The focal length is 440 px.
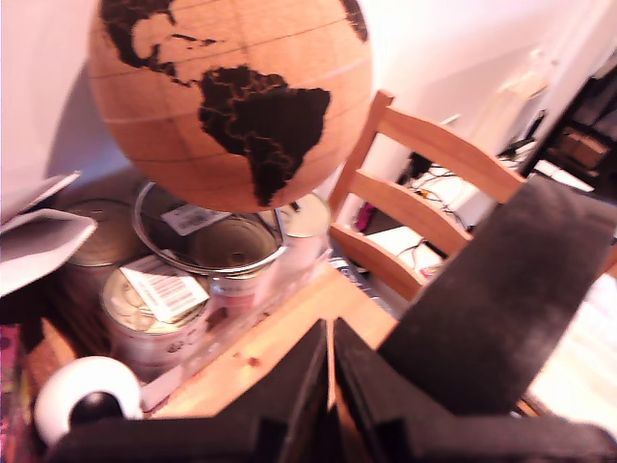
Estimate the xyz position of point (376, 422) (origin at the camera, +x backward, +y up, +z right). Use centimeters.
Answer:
(-7.5, -3.3, 1.1)

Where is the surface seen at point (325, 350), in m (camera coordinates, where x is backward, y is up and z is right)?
(-0.112, -0.031, 0.003)

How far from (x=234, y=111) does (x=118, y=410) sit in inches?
10.22

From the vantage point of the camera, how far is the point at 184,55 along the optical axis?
29.3 cm

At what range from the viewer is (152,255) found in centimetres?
46.6

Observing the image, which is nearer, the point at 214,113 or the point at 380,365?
the point at 380,365

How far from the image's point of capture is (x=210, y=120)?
1.025 ft

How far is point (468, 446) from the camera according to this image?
2.07 inches

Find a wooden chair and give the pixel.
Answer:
[416,206]

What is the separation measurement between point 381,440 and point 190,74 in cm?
28.2

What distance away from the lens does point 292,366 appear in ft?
0.326

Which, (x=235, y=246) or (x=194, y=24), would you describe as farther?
(x=235, y=246)

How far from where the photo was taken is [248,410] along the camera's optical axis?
82 mm

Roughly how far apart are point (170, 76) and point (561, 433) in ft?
0.997

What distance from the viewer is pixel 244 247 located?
49.3 cm

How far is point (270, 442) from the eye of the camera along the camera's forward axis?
62 millimetres

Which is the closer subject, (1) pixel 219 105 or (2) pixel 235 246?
(1) pixel 219 105

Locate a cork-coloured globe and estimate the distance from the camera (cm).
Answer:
[227, 96], 30.5 cm
